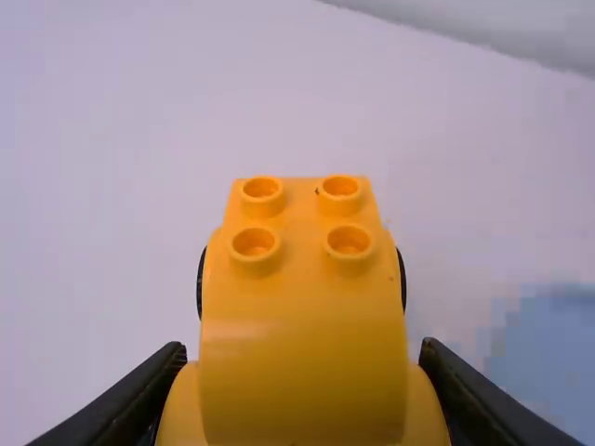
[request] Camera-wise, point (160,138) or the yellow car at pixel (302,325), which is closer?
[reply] The yellow car at pixel (302,325).
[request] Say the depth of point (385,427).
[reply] 2.5 in.
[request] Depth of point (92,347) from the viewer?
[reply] 7.3 in.
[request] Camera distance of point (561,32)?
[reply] 11.0 in.
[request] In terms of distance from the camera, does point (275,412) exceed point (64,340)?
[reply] No.
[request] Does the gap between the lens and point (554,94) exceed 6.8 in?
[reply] Yes.
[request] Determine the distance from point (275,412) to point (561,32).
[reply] 13.8 in.
